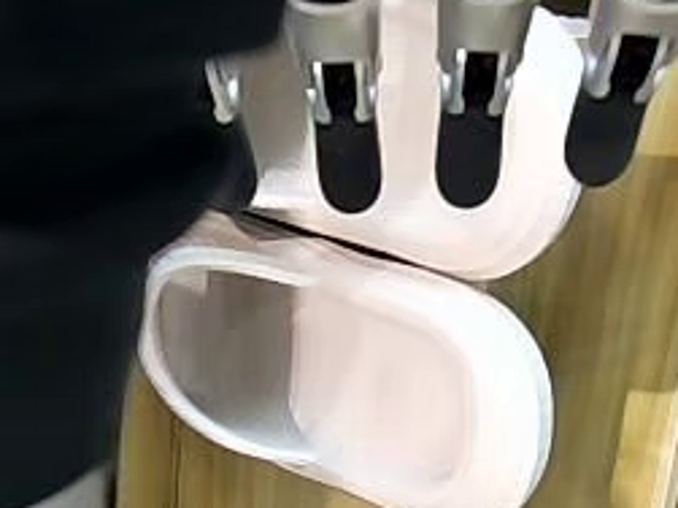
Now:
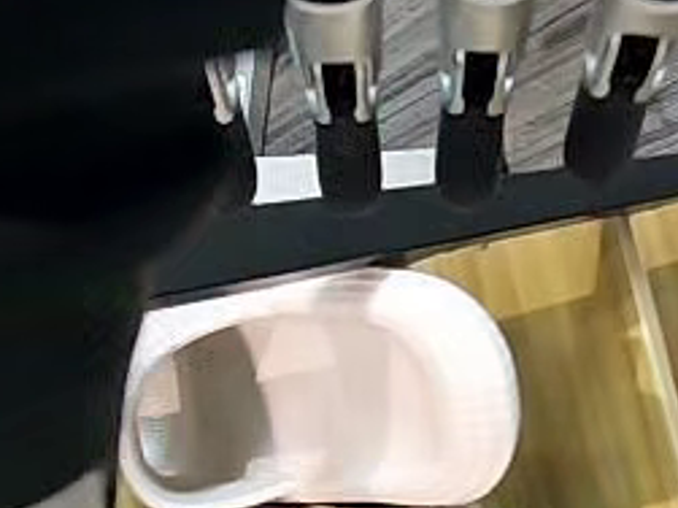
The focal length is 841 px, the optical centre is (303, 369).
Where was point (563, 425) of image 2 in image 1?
[592, 280]
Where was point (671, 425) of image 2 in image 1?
out of view
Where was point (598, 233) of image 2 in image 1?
out of view
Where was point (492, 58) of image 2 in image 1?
on the gripper
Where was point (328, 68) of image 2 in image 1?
on the gripper
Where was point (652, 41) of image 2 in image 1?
on the gripper
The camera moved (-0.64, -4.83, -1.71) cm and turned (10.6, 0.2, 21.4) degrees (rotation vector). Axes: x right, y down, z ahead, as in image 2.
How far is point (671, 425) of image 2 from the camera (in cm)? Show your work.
In image 1: out of view, so can't triangulate
Estimated depth: about 44.2 cm
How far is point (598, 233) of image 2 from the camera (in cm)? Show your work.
In image 1: out of view, so can't triangulate
Estimated depth: about 44.2 cm
